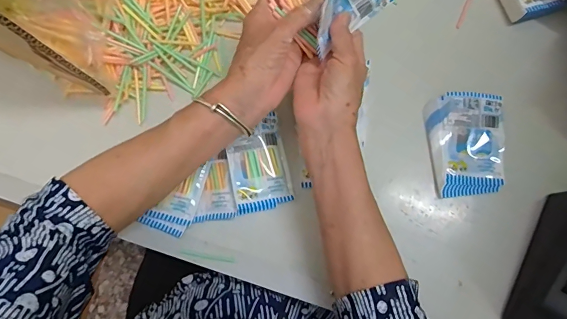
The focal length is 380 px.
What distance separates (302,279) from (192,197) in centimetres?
14.8

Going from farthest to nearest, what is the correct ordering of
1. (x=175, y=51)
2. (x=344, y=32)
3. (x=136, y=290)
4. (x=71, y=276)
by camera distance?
1. (x=136, y=290)
2. (x=175, y=51)
3. (x=344, y=32)
4. (x=71, y=276)

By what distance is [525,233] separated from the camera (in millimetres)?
409

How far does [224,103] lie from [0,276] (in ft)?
0.657

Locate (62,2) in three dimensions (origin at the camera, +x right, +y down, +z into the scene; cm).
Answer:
(-23.1, -16.5, 41.8)

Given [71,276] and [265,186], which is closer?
[71,276]

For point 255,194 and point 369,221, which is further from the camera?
point 255,194

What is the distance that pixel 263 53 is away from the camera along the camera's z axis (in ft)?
1.102

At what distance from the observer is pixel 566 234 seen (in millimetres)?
351

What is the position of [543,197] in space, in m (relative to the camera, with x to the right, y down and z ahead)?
(0.292, 0.043, 0.409)

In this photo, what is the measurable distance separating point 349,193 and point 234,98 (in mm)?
131

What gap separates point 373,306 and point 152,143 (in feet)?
0.758

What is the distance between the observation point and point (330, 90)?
13.13 inches

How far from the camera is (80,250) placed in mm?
335

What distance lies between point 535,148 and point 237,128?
13.75 inches

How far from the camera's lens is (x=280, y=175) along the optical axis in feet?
1.383

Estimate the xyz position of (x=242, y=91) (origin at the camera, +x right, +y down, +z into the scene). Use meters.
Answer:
(-0.035, -0.060, 0.341)

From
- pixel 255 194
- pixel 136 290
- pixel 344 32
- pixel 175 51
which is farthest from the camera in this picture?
pixel 136 290

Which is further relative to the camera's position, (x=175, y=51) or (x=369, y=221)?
(x=175, y=51)

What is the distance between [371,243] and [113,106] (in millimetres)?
329

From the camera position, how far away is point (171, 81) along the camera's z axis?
465mm

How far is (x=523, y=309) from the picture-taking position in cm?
36.2

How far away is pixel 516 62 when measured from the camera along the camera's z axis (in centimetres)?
44.7
